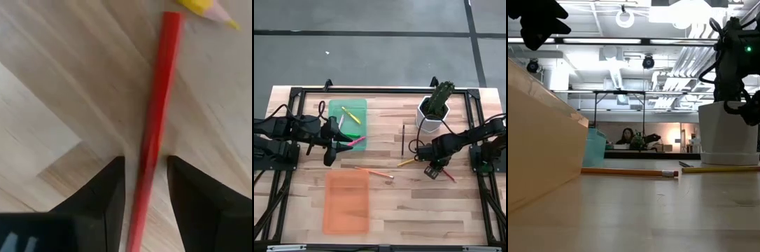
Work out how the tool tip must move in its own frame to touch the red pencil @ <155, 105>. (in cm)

0.1 right, 3.1 up and 0.5 back

